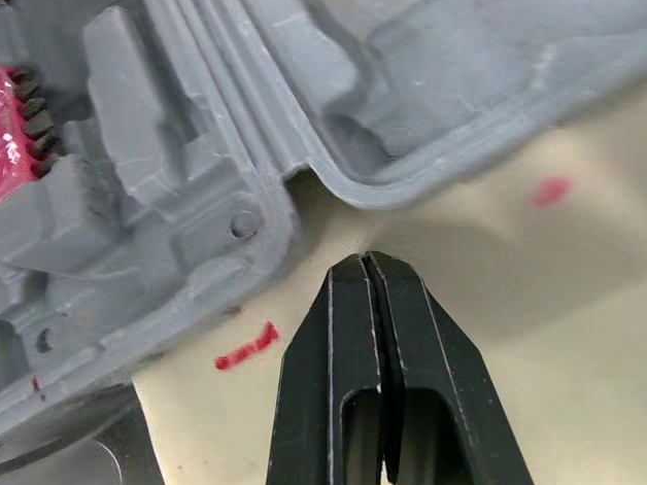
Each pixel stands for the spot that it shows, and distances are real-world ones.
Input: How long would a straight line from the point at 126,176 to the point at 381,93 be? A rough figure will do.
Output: Roughly 70 millimeters.
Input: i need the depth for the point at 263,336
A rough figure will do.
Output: Roughly 104 millimeters.
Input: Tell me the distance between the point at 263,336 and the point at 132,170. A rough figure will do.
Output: Roughly 57 millimeters.
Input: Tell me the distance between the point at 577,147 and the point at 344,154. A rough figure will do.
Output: Roughly 50 millimeters.
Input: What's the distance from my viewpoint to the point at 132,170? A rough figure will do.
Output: Roughly 110 millimeters.
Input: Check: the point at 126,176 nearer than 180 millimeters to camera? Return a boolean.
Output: True
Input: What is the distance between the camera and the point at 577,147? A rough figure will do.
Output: Roughly 86 millimeters.
